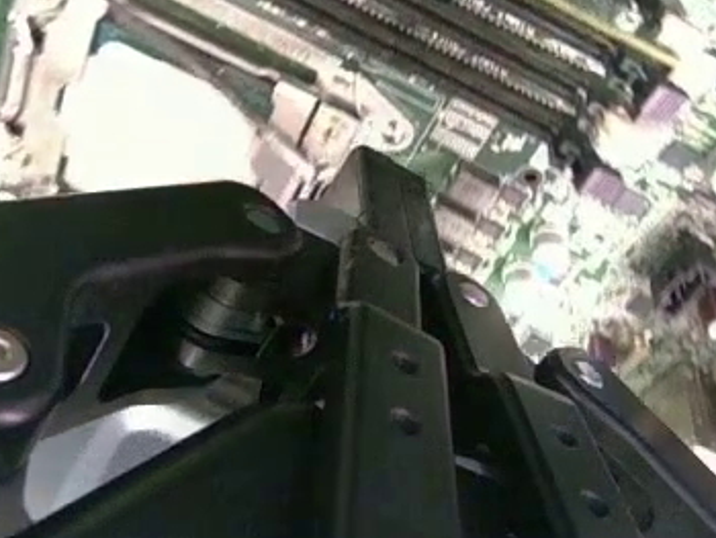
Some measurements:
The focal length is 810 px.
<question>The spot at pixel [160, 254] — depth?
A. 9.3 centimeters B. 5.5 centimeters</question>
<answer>A.</answer>
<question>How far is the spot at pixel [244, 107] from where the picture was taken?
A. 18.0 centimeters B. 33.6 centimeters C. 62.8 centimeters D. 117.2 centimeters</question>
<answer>A.</answer>
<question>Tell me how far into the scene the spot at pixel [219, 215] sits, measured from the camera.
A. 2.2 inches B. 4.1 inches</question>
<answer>B.</answer>
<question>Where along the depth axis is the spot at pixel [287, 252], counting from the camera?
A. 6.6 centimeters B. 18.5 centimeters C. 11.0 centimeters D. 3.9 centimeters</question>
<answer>C.</answer>
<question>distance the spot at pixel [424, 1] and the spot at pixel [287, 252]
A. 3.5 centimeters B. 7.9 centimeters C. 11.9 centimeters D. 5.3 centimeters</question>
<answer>B.</answer>
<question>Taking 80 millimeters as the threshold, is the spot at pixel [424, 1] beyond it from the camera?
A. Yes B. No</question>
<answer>A.</answer>
